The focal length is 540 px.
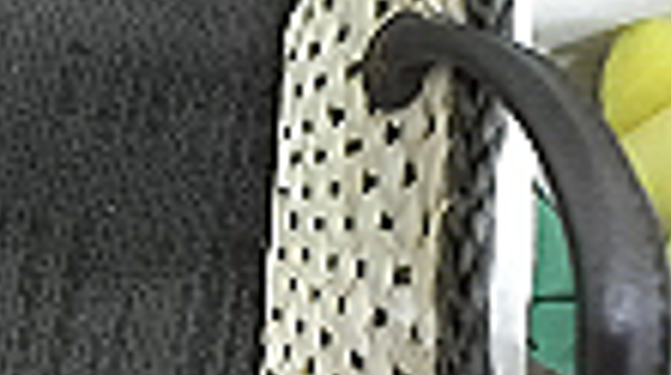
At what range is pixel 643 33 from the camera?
10.09 inches

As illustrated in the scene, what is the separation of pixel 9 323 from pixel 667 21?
32.9 centimetres

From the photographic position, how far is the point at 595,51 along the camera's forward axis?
11.65 inches

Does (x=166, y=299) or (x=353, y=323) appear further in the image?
(x=166, y=299)

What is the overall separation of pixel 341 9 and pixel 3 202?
0.549 ft

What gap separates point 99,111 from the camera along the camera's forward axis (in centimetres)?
25.2

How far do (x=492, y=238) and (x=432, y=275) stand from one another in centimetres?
2.0

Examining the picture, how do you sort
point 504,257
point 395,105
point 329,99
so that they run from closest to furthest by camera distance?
point 504,257
point 395,105
point 329,99

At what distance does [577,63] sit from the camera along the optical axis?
0.307 metres

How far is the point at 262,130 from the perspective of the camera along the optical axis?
0.929ft

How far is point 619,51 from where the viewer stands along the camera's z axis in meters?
0.263

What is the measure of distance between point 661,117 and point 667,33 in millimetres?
43

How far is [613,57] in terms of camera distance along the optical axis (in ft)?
0.875

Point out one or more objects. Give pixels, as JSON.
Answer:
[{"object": "dark loop handle", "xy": [595, 196]}]

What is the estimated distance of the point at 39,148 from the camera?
0.242m

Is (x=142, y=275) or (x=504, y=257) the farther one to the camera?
(x=142, y=275)

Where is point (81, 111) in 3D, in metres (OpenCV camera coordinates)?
(-0.116, -0.035, 0.249)

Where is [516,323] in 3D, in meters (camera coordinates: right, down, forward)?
(0.043, 0.033, 0.130)
